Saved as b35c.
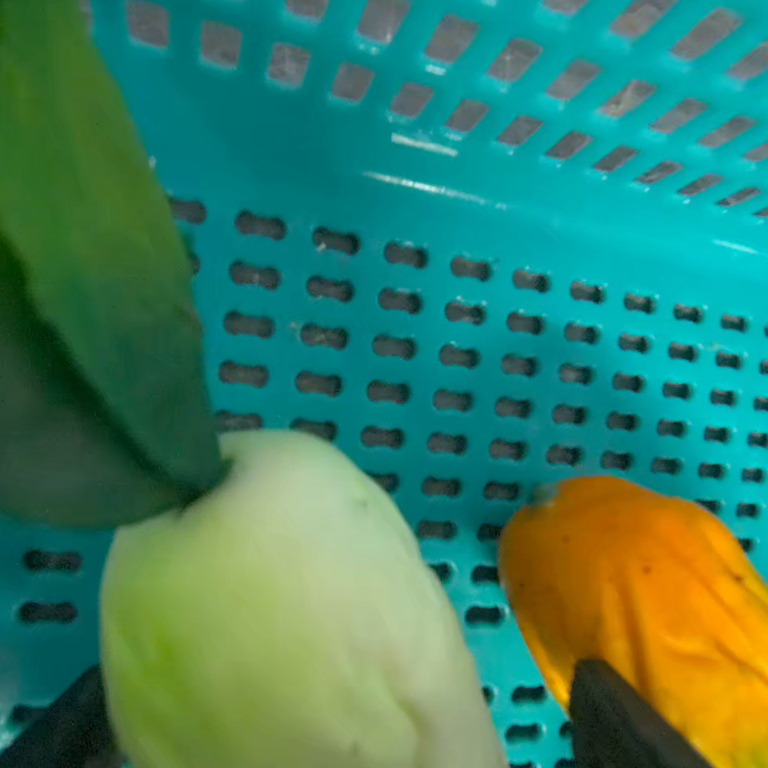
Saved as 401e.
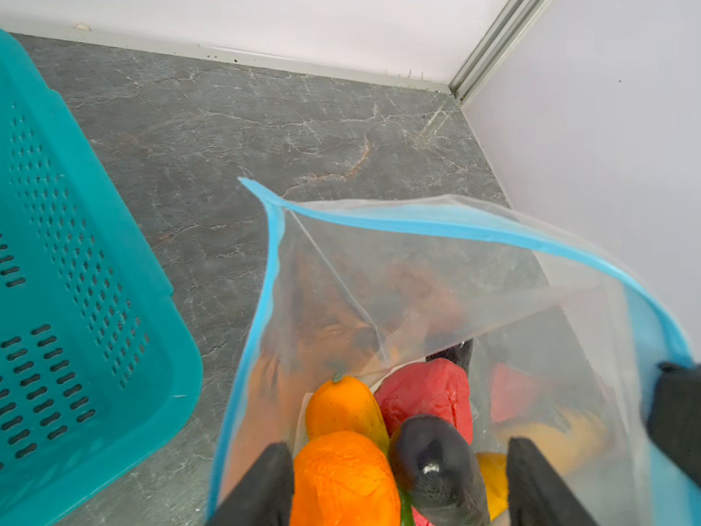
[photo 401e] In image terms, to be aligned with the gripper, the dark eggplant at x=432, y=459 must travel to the left.
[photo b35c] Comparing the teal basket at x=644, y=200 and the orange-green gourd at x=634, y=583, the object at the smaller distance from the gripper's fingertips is the orange-green gourd.
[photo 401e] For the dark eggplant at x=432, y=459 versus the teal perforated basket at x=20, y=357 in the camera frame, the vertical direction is down.
